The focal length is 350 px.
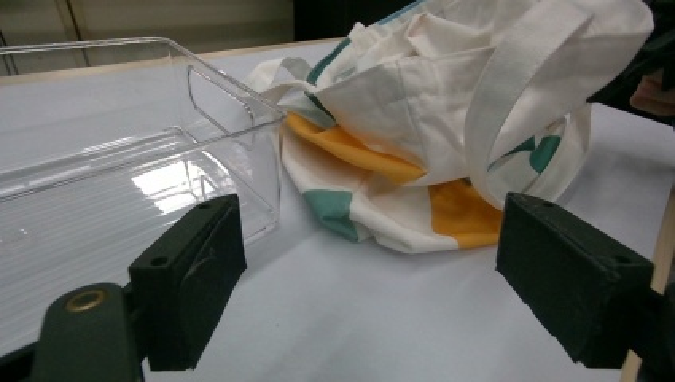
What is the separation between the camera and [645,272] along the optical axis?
0.060 m

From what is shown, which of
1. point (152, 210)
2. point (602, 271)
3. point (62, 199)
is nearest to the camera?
point (602, 271)

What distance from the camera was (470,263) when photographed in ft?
0.726

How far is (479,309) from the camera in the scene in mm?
193

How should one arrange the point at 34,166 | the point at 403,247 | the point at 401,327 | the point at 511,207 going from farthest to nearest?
the point at 34,166
the point at 403,247
the point at 401,327
the point at 511,207

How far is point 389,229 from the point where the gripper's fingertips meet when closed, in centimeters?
10.6

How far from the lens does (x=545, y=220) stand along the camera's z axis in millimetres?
79

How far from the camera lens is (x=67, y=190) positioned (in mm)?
121

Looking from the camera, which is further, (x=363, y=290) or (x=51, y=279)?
(x=363, y=290)

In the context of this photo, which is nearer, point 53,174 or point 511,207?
point 511,207

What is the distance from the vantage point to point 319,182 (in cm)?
24.4

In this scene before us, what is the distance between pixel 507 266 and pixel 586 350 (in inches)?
1.09

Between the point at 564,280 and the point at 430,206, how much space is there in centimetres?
17.2

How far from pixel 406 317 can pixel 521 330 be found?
0.211ft

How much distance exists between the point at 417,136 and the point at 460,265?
0.087 metres

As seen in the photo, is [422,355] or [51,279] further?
[422,355]

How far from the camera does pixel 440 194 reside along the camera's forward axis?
25.2cm

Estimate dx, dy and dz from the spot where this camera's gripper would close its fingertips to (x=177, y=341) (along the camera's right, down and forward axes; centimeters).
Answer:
(-4.2, 2.3, -4.5)

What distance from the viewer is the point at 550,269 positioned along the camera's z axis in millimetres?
76

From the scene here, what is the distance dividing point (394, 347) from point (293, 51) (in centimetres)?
46.8

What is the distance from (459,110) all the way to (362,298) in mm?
125

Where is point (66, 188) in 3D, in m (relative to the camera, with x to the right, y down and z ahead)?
(-0.095, -0.001, 0.120)

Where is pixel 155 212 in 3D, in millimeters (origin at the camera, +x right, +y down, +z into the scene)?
(-80, 10, 152)

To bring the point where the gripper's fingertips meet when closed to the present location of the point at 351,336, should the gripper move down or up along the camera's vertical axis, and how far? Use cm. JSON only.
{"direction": "down", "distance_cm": 6.5}

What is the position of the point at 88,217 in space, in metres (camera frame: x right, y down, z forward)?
(-0.096, 0.010, 0.132)

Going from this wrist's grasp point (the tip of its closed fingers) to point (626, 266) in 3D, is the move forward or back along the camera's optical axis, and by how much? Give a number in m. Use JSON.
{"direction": "back", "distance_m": 0.052}

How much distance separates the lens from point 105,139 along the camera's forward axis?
0.275 m
